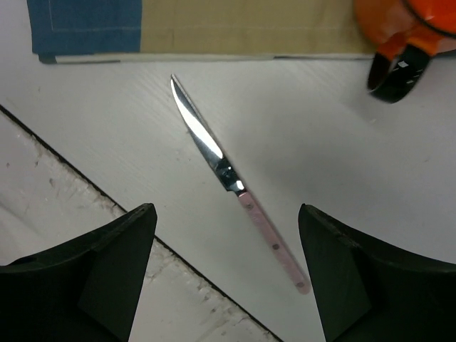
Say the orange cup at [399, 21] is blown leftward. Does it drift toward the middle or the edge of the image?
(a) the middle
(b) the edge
a
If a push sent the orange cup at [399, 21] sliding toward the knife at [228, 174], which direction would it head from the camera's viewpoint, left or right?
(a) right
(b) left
b
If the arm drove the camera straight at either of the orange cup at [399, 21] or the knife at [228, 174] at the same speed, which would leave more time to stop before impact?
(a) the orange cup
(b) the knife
b
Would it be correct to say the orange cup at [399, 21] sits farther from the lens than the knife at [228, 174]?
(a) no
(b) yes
a
